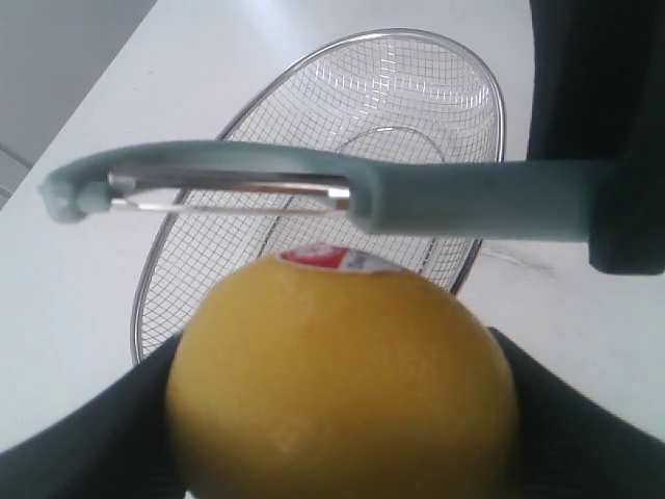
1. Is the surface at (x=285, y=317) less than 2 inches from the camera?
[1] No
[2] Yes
[1] No
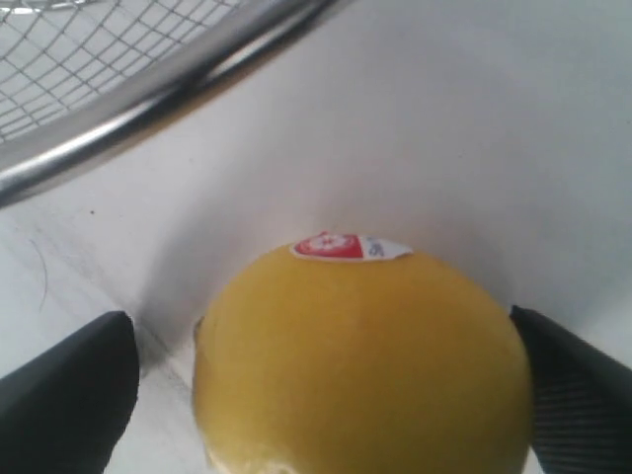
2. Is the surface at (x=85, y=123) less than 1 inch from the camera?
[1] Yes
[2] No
[2] No
